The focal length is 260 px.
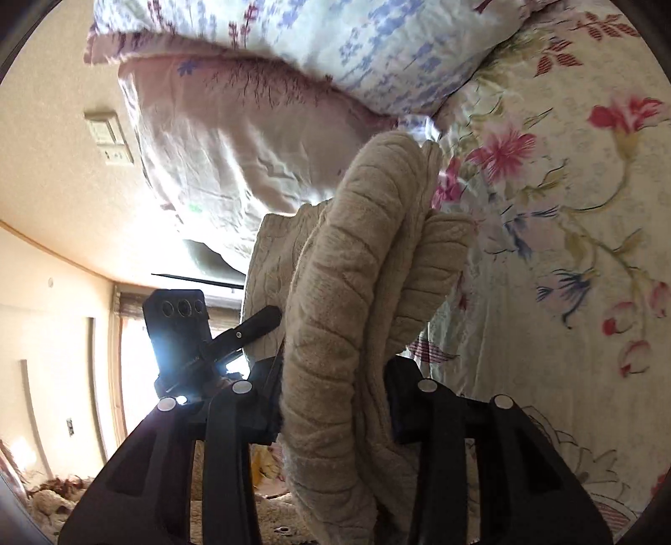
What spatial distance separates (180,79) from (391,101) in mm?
176

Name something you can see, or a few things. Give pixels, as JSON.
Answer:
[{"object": "switch plate", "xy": [107, 136]}]

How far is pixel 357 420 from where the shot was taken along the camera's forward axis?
0.250ft

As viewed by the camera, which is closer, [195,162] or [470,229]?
[470,229]

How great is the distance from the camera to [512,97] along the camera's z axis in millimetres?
97

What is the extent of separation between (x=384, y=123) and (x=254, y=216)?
0.613ft

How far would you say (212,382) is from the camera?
18.1 centimetres

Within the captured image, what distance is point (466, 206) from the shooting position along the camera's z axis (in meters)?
0.134

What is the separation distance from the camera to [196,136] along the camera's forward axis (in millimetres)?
185

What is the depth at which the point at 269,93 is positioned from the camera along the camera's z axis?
158 millimetres

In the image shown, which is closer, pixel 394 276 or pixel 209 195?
pixel 394 276

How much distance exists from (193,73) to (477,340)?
0.267 metres

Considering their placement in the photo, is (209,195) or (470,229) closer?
(470,229)

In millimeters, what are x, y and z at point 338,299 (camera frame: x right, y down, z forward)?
(1, 8, 75)

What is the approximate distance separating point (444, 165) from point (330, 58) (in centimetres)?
11.3

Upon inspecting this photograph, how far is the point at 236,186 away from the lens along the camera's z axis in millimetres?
246

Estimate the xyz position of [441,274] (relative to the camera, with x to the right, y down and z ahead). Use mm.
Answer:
(42, 1, 96)

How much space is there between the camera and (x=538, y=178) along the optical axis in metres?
0.087
